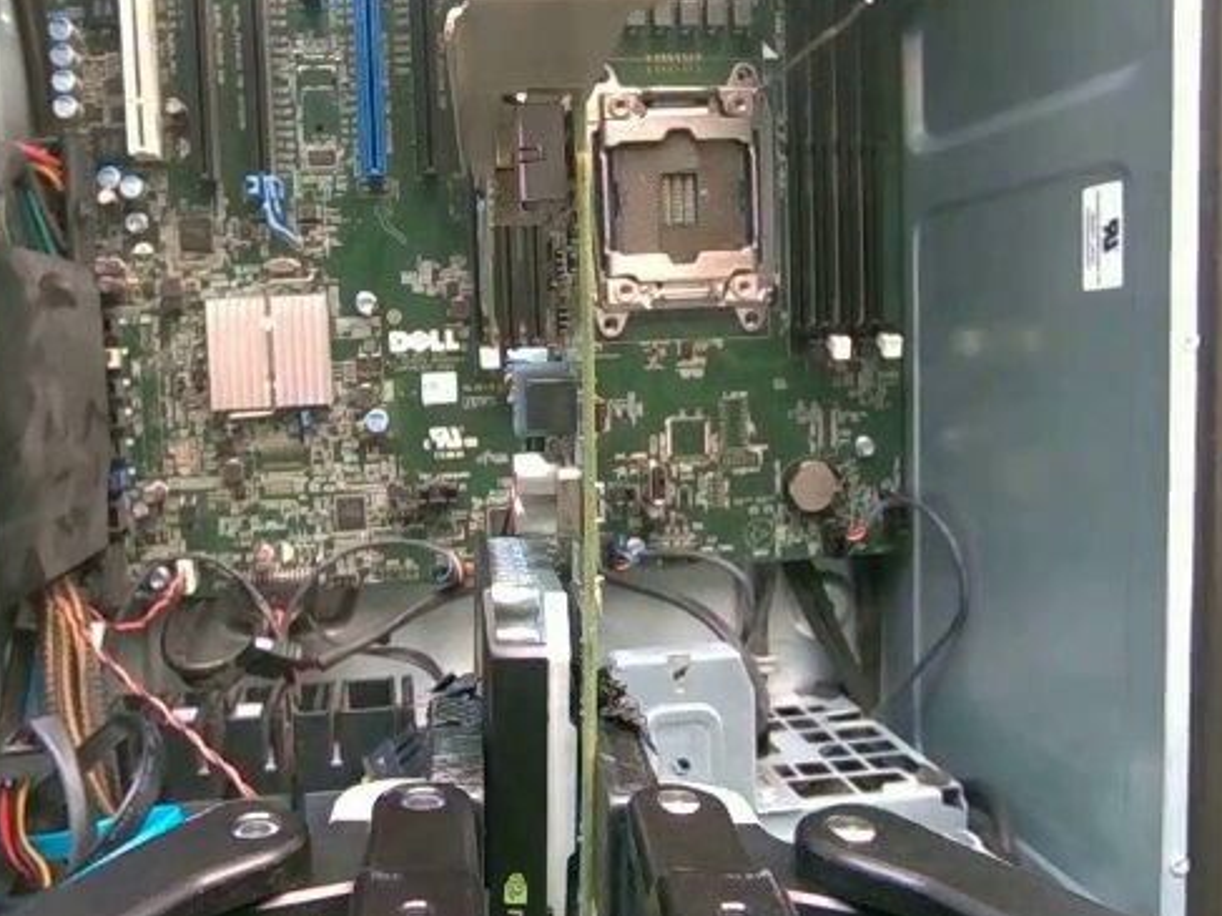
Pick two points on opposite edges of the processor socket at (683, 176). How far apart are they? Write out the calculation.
Real size ≈ 8.3 cm
Endpoints: (679, 89), (689, 307)
Size in the image = √((689 − 679)² + (307 − 89)²) = 218 px
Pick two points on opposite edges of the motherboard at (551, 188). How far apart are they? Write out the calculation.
Real size ≈ 30.9 cm
Endpoints: (74, 197), (897, 183)
Size in the image = √((897 − 74)² + (197 − 183)²) = 823 px
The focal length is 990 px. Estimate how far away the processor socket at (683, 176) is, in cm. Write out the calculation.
Depth = focal length × real size / size in the image = 990 × 8.3 / 218 = 37.7 cm
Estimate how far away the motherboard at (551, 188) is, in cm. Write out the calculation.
Depth = focal length × real size / size in the image = 990 × 30.9 / 823 = 37.2 cm
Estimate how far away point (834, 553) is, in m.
0.39
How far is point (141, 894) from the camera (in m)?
0.09
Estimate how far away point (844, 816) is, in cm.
10.2
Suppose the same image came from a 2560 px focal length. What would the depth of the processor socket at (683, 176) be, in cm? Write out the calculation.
Depth = focal length × real size / size in the image = 2560 × 8.3 / 218 = 97.5 cm
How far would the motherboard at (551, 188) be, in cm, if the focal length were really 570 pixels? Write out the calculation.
Depth = focal length × real size / size in the image = 570 × 30.9 / 823 = 21.4 cm
